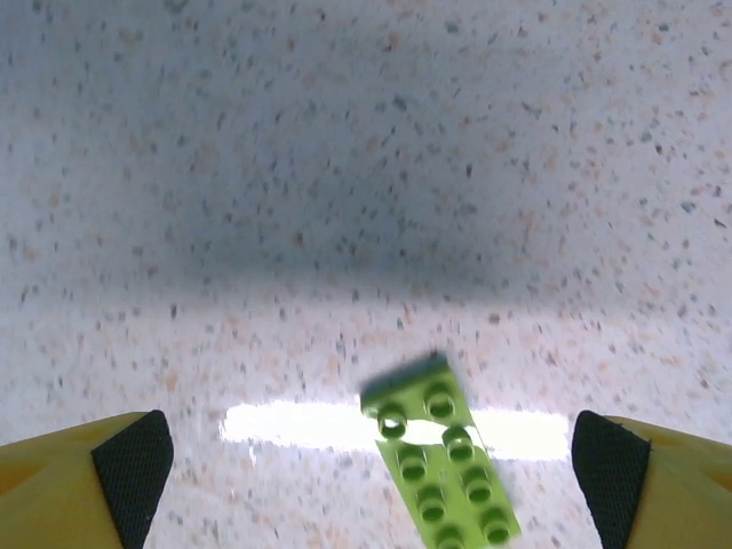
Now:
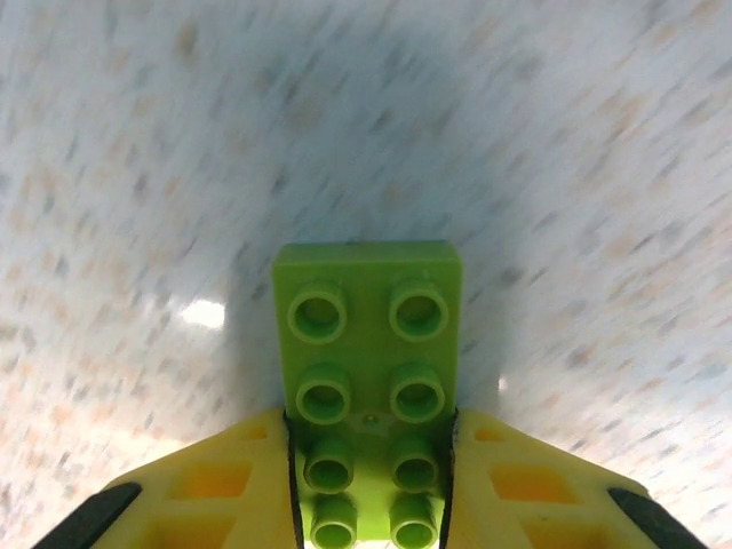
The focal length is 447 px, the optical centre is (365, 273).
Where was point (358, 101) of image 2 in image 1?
[388, 245]
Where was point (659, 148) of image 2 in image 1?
[553, 231]
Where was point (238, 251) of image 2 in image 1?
[339, 337]
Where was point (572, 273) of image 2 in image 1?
[530, 308]
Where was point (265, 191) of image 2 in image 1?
[349, 302]
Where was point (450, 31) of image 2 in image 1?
[426, 202]
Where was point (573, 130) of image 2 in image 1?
[504, 233]
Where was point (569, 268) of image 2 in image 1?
[527, 306]
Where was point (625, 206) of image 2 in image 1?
[546, 265]
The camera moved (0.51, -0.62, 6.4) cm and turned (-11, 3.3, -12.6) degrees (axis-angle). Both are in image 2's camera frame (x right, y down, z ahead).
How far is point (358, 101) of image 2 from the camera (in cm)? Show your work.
In image 1: (388, 245)
Lens distortion: small
With the camera's turn undone = (388, 245) rotated by (11, -3.3, 12.6) degrees = (378, 161)
Disparity in y = 161 - 101 = 60 px
Pixels from centre = 161 - 273 = -112 px
Depth = (focal length * move down - pixels from centre * move ahead) / disparity = (447 * (-0.62) - (-112) * 6.4) / 60 = (-277.14 - (-716.8)) / 60 = 439.66 / 60 = 7.3 cm
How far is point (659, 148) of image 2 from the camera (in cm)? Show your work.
In image 1: (553, 231)
Lens distortion: small
With the camera's turn undone = (553, 231) rotated by (11, -3.3, 12.6) degrees = (542, 185)
Disparity in x = 542 - 659 = -117 px
Pixels from centre = 542 - 365 = 177 px
Depth = (focal length * move right - pixels from centre * move ahead) / disparity = (447 * 0.51 - 177 * 6.4) / (-117) = (227.97 - 1132.8) / (-117) = -904.83 / (-117) = 7.7 cm
